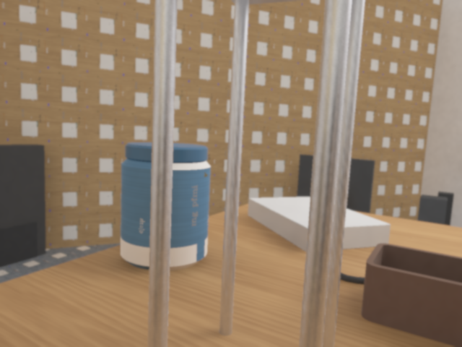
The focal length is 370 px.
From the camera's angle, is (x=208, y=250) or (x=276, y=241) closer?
(x=208, y=250)

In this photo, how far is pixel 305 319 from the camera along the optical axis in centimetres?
13.3

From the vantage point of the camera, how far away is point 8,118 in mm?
2547

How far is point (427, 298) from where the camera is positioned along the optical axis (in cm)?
25.0

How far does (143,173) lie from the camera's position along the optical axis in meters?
0.330

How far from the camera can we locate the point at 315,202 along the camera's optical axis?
12.8cm

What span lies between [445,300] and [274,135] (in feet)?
10.446

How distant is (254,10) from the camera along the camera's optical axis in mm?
3149

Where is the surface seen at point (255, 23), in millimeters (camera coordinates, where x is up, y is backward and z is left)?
(1289, -3168, -208)

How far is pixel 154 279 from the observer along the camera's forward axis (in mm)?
155

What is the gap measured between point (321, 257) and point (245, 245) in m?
0.309

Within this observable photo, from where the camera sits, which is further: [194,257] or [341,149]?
[194,257]

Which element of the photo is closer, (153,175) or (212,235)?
(153,175)

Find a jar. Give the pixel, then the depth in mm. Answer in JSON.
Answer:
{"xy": [182, 209], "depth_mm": 338}

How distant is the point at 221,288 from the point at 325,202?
0.138 metres

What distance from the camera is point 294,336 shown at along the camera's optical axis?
24.6cm

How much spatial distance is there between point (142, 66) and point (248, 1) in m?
2.815

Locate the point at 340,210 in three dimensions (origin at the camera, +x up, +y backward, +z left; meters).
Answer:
(-0.021, -0.209, -0.062)
